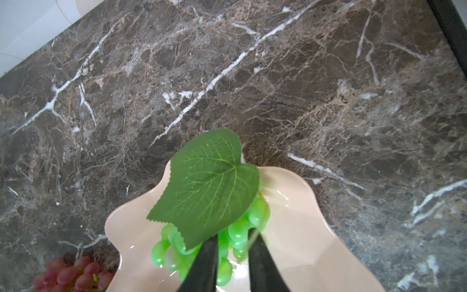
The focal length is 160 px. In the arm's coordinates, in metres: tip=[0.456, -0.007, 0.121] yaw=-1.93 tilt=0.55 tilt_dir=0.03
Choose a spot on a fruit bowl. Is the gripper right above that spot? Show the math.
Fruit bowl: at (318, 266)
Spot straight below the gripper: (252, 192)
Error right in the picture ≈ 0.062 m
Error up in the picture ≈ -0.045 m
Picture right, in the arm's axes = (cos(yaw), sin(yaw)) = (cos(-1.93), sin(-1.93)) = (-0.352, -0.936)
Picture up, in the arm's axes = (-sin(yaw), cos(yaw)) = (0.936, -0.352)
Move = error right × picture right + error up × picture up = 0.062 × (-0.352, -0.936) + (-0.045) × (0.936, -0.352) = (-0.064, -0.042) m
Target = tip + move = (0.456, -0.007) + (-0.064, -0.042) = (0.392, -0.049) m
Distance to move = √((-0.064)² + (-0.042)²) = 0.077 m
Lined up (within 0.02 m)? 0.077 ≥ 0.02, so no
